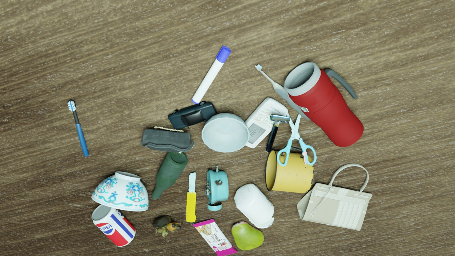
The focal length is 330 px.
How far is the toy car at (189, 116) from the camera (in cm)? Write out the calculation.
Endpoints: (170, 121), (215, 107)
Actual size: about 10.6 cm
Apparent size = sqrt((215 - 170)^2 + (121 - 107)^2) = 47 px
Depth = focal length * actual size / apparent size = 330 * 10.6 / 47 = 74.4 cm
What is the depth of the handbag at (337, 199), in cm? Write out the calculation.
Endpoints: (297, 204), (368, 204)
Actual size: about 19.4 cm
Apparent size = 368 - 297 = 71 px
Depth = focal length * actual size / apparent size = 330 * 19.4 / 71 = 90.2 cm
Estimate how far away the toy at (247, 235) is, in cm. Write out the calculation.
Endpoints: (232, 235), (263, 235)
Actual size: about 9.6 cm
Apparent size = 263 - 232 = 31 px
Depth = focal length * actual size / apparent size = 330 * 9.6 / 31 = 102.2 cm
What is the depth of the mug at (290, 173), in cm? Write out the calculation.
Endpoints: (265, 172), (313, 172)
Actual size: about 11.7 cm
Apparent size = 313 - 265 = 48 px
Depth = focal length * actual size / apparent size = 330 * 11.7 / 48 = 80.4 cm
